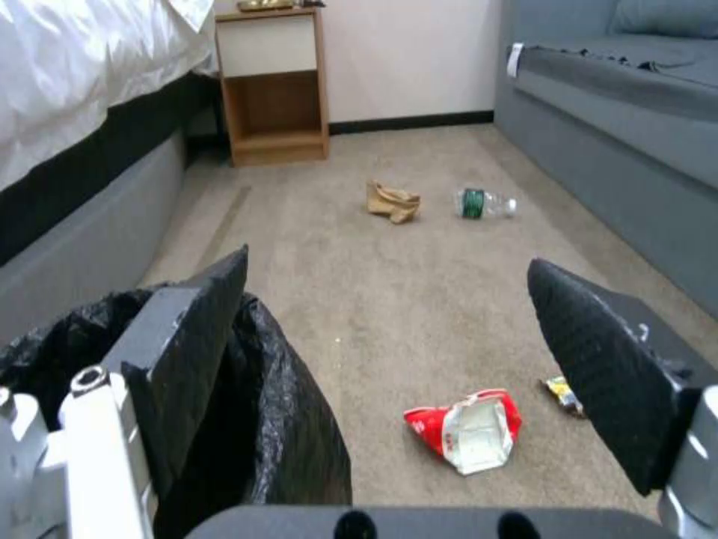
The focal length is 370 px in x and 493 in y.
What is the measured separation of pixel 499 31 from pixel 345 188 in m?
0.995

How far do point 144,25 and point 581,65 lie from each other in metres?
1.179

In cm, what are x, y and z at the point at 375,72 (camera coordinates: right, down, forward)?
(8.5, -70.5, 174.4)

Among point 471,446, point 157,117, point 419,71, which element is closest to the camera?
point 471,446

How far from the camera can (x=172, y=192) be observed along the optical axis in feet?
3.849

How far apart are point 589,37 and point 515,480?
60.00 inches

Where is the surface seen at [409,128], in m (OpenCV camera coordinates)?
(0.260, -0.533, 1.843)

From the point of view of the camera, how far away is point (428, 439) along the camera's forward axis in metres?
0.515

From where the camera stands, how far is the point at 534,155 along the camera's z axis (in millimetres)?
1364

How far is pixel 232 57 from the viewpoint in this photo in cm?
139.1

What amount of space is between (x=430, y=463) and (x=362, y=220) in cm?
68.0

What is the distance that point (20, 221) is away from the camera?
23.26 inches

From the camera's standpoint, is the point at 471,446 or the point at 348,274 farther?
the point at 348,274

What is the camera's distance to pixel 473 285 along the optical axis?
82.7cm

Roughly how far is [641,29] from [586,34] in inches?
8.49

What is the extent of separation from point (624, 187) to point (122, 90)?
3.969ft

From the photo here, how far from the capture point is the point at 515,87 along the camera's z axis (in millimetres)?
1442

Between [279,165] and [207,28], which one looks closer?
[207,28]

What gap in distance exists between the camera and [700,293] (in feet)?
2.307

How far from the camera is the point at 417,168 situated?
1414 mm

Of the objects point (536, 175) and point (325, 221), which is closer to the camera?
point (325, 221)

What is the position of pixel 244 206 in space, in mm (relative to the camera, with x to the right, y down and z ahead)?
(-385, -160, 1237)

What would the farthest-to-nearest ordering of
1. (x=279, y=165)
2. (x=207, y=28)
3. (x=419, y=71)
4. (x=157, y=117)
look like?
(x=419, y=71), (x=279, y=165), (x=207, y=28), (x=157, y=117)
